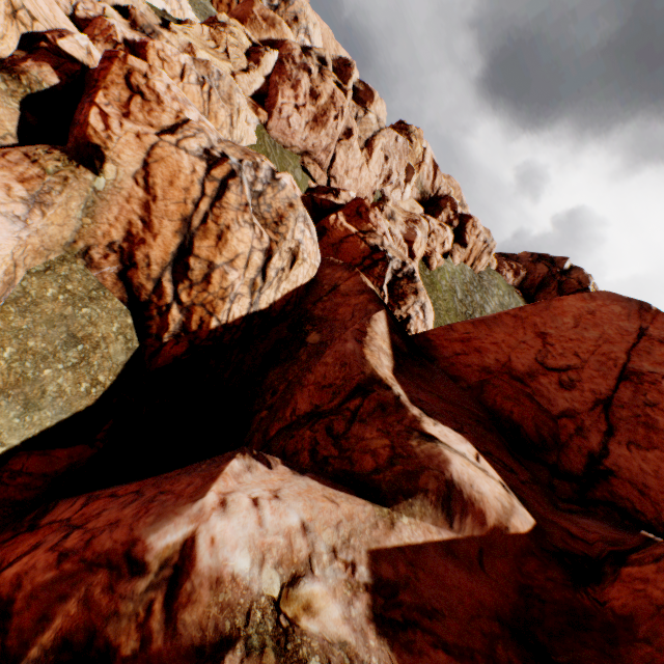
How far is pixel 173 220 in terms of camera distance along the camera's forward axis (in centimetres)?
1278

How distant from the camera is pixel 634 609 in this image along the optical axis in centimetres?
694

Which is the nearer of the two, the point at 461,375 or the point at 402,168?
the point at 461,375

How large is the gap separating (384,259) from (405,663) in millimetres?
19560

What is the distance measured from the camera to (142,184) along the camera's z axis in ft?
40.3

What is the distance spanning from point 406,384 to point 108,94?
51.3 ft

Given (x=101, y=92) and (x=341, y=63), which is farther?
(x=341, y=63)

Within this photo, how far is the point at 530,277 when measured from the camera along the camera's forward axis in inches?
2392

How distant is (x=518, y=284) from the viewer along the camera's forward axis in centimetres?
5972

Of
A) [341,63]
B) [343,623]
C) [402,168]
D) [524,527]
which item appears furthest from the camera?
[402,168]

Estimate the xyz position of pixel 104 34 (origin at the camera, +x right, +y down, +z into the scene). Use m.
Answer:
(-10.84, -14.15, 15.80)

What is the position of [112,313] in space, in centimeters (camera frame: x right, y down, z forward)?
(-799, -66, 1209)

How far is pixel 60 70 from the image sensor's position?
12711mm

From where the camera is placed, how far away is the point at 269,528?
238 inches

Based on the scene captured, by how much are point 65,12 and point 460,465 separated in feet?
84.6

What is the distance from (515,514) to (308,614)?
621cm

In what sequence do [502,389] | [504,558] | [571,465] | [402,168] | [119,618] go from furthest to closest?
[402,168] → [502,389] → [571,465] → [504,558] → [119,618]

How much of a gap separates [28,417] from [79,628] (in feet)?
22.7

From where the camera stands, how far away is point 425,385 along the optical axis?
13977mm

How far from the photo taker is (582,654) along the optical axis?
6605mm

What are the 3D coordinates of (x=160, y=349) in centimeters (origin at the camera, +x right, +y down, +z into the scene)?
(-661, 66, 1278)

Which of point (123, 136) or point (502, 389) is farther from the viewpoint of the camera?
point (502, 389)

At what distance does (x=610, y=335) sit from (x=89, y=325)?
23.3 m
